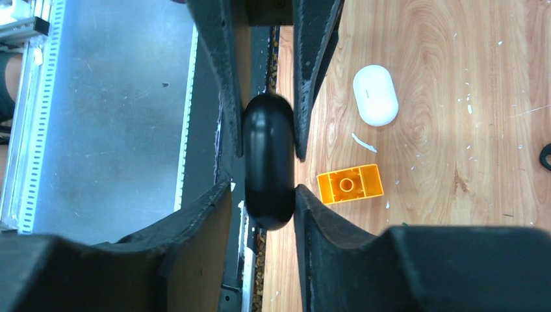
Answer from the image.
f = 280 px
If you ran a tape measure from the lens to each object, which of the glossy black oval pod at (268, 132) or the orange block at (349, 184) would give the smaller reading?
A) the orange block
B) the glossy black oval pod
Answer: B) the glossy black oval pod
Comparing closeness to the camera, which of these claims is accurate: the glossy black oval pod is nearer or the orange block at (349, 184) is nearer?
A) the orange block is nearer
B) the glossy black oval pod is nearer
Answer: B) the glossy black oval pod is nearer
